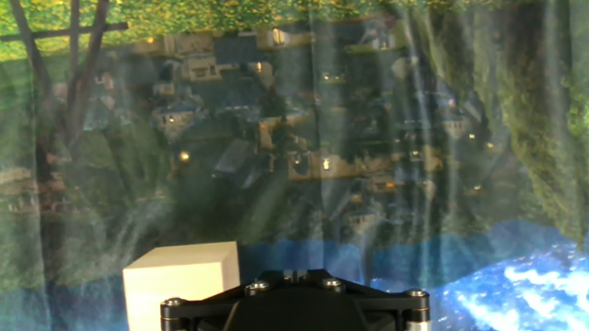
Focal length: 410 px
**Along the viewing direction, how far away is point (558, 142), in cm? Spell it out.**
thirty-one centimetres

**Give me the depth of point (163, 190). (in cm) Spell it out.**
thirty-one centimetres

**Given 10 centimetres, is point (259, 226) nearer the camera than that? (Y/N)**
N

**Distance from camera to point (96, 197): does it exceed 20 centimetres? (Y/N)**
Y

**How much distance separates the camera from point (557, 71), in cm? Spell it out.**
thirty centimetres

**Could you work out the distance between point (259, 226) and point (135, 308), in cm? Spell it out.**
ten centimetres

